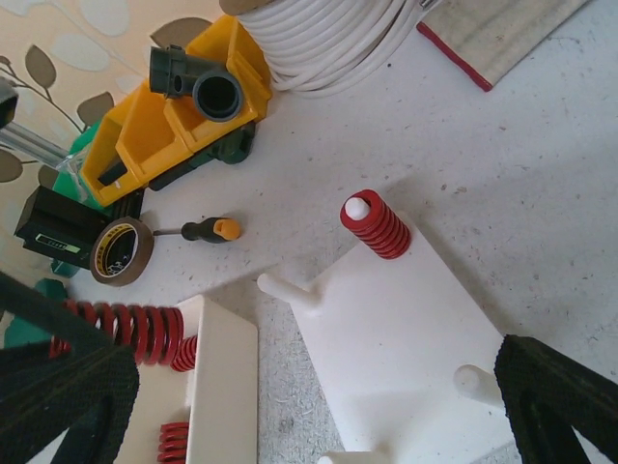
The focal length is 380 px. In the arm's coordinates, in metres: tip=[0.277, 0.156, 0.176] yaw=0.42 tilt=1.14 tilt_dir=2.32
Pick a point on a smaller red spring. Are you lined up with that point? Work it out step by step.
Smaller red spring: pixel (375, 224)
Spot straight below the gripper: (477, 417)
Gap right in the picture ≈ -0.026 m
Gap up in the picture ≈ 0.109 m
Picture right, in the arm's axes = (cos(yaw), sin(yaw)) = (cos(0.42), sin(0.42)) = (0.913, 0.408)
Picture up, in the arm's axes = (-sin(yaw), cos(yaw)) = (-0.408, 0.913)
Move = gap right × picture right + gap up × picture up = -0.026 × (0.913, 0.408) + 0.109 × (-0.408, 0.913) = (-0.068, 0.089) m
Goal = tip + move = (0.277, 0.156) + (-0.068, 0.089) = (0.209, 0.245) m
Distance to move = √((-0.068)² + 0.089²) = 0.112 m
Lined up (within 0.02 m)? 0.112 ≥ 0.02, so no
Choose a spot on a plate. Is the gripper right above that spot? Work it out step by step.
Plate: pixel (406, 338)
Spot straight below the gripper: (477, 417)
Gap right in the picture ≈ -0.035 m
Gap up in the picture ≈ 0.050 m
Picture right, in the arm's axes = (cos(yaw), sin(yaw)) = (cos(0.42), sin(0.42)) = (0.913, 0.408)
Picture up, in the arm's axes = (-sin(yaw), cos(yaw)) = (-0.408, 0.913)
Move = gap right × picture right + gap up × picture up = -0.035 × (0.913, 0.408) + 0.050 × (-0.408, 0.913) = (-0.052, 0.031) m
Goal = tip + move = (0.277, 0.156) + (-0.052, 0.031) = (0.225, 0.187) m
Distance to move = √((-0.052)² + 0.031²) = 0.061 m
Lined up (within 0.02 m)? 0.061 ≥ 0.02, so no
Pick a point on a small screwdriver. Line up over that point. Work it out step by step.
Small screwdriver: pixel (208, 230)
Spot straight below the gripper: (477, 417)
Gap right in the picture ≈ -0.240 m
Gap up in the picture ≈ 0.201 m
Picture right, in the arm's axes = (cos(yaw), sin(yaw)) = (cos(0.42), sin(0.42)) = (0.913, 0.408)
Picture up, in the arm's axes = (-sin(yaw), cos(yaw)) = (-0.408, 0.913)
Move = gap right × picture right + gap up × picture up = -0.240 × (0.913, 0.408) + 0.201 × (-0.408, 0.913) = (-0.301, 0.086) m
Goal = tip + move = (0.277, 0.156) + (-0.301, 0.086) = (-0.024, 0.242) m
Distance to move = √((-0.301)² + 0.086²) = 0.313 m
Lined up already (within 0.02 m)? 0.313 ≥ 0.02, so no
